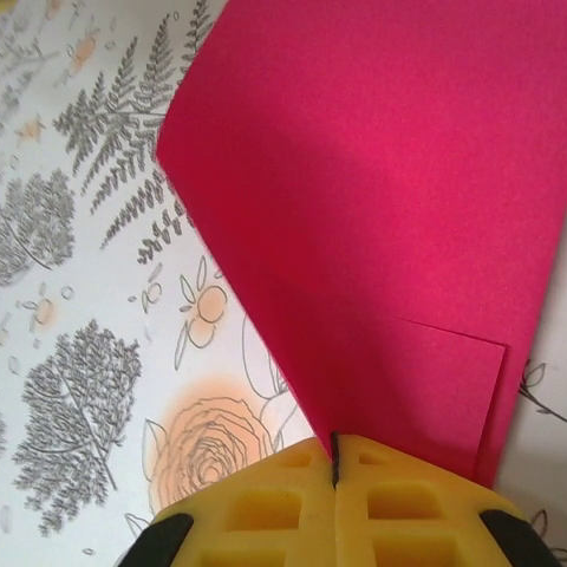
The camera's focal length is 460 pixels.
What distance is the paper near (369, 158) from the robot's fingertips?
About 6.7 centimeters.
